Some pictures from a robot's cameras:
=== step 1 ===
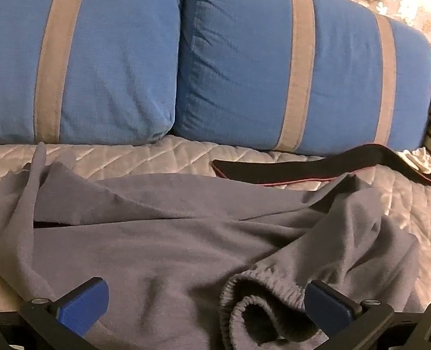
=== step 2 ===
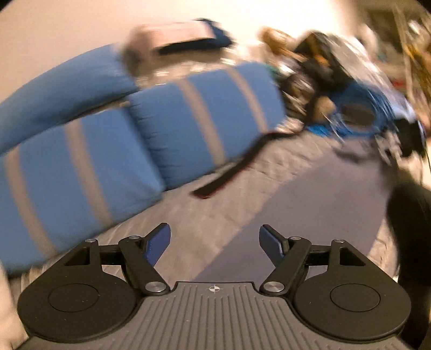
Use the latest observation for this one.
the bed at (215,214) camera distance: 475 mm
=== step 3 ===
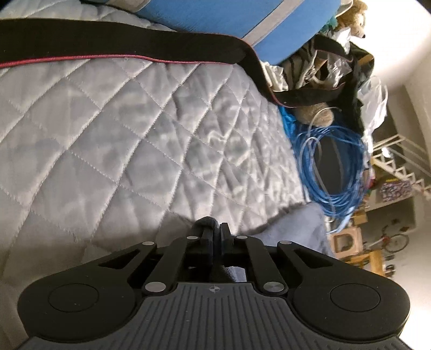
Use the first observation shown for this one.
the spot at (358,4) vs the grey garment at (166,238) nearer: The grey garment at (166,238)
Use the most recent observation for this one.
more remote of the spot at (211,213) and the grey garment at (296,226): The grey garment at (296,226)
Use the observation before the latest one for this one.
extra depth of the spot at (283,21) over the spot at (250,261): 666 mm
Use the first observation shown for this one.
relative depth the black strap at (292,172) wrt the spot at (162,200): 160 mm
